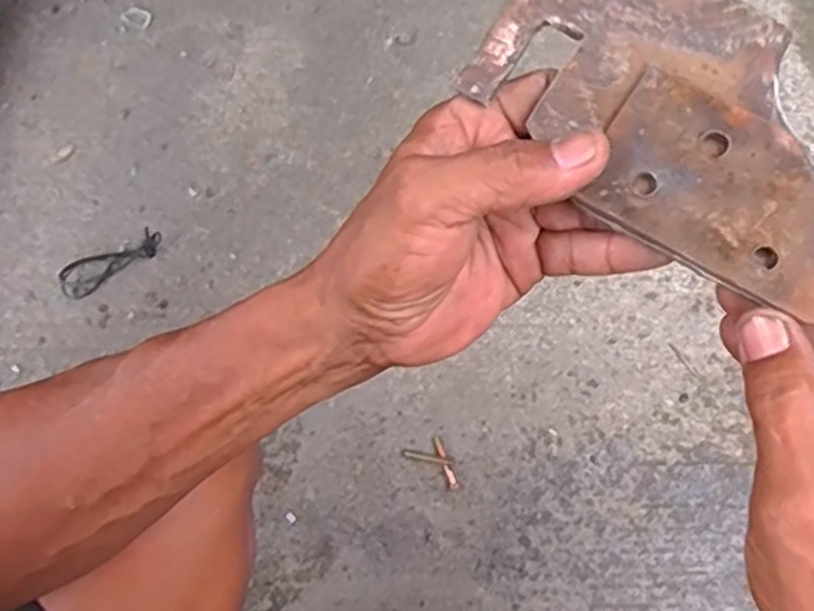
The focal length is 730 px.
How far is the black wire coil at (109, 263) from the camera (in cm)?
75.5
